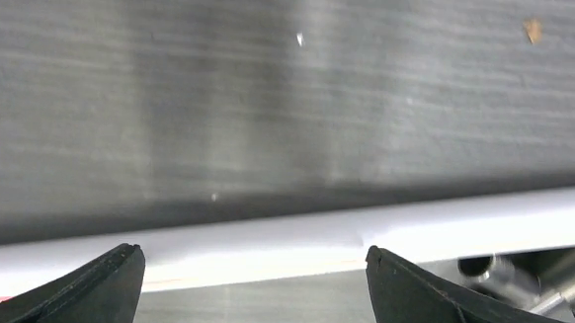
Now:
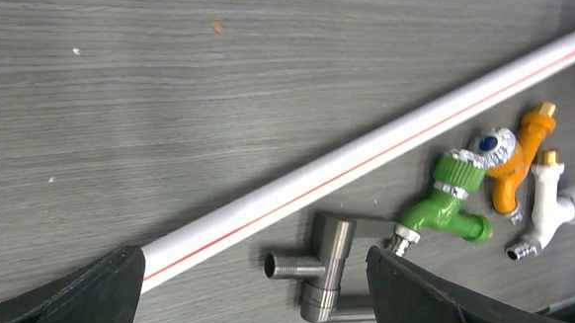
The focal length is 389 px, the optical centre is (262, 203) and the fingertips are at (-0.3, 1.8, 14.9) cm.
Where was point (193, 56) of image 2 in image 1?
[466, 73]
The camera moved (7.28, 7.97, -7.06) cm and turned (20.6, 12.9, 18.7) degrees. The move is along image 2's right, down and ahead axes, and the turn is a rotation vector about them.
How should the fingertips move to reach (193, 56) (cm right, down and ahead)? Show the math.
Match in image 1: (466, 73)
Lens distortion: small
Corrected for the turn = (466, 73) rotated by (-20.6, -12.9, -18.7) degrees = (333, 183)
Parallax in x = 333 - 193 = 140 px
Pixels from centre = 333 - 262 = 71 px
Depth = (focal length · move right - pixels from centre · move ahead) / parallax = (389 · 7.28 - 71 · (-7.06)) / 140 = (2831.92 - (-501.26)) / 140 = 3333.18 / 140 = 23.8 cm
Right of the camera = (x - centre x) · depth / focal length = (193 - 262) · 23.8 / 389 = -4.2 cm
Down from the camera = (y - centre y) · depth / focal length = (56 - 203) · 23.8 / 389 = -9.0 cm
From the fingertips = (right, down, depth) - fingertips = (-4.2, -9.0, 23.8) - (-0.3, 1.8, 14.9) = (-3.9, -10.8, 8.9) cm
Would the fingertips close on that exact spot? no
